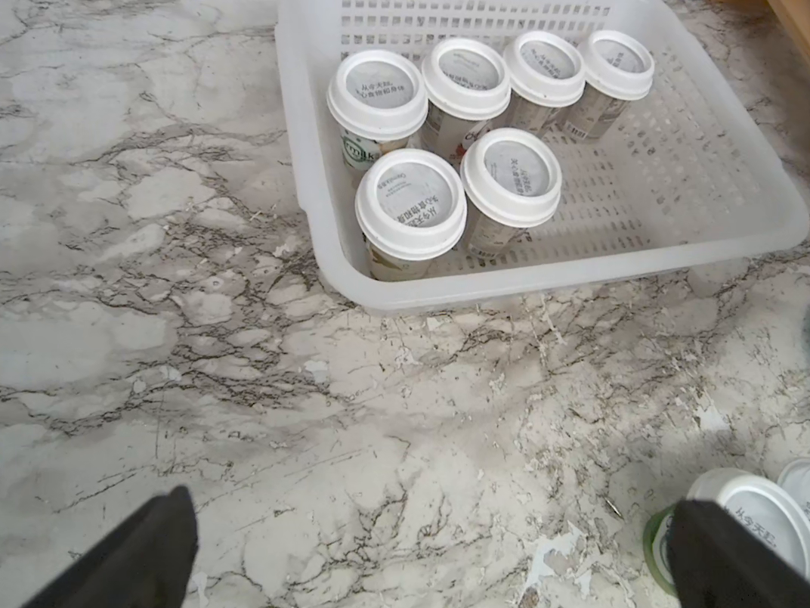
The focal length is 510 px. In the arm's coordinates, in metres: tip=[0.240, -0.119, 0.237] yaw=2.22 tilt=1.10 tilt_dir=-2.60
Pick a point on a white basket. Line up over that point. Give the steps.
White basket: pixel (681, 192)
Where the gripper would land: (337, 588)
Offset right in the image ≈ 0.248 m
Offset up in the image ≈ 0.254 m
Image right, in the arm's axes = (cos(yaw), sin(yaw)) = (cos(2.22), sin(2.22)) = (-0.605, 0.797)
Image up, in the arm's axes = (-sin(yaw), cos(yaw)) = (-0.797, -0.605)
Move = offset right × image right + offset up × image up = 0.248 × (-0.605, 0.797) + 0.254 × (-0.797, -0.605) = (-0.352, 0.044) m
Goal = tip + move = (0.240, -0.119) + (-0.352, 0.044) = (-0.112, -0.075) m
Distance to move = √((-0.352)² + 0.044²) = 0.355 m
Already lined up (within 0.02 m)? 0.355 ≥ 0.02, so no
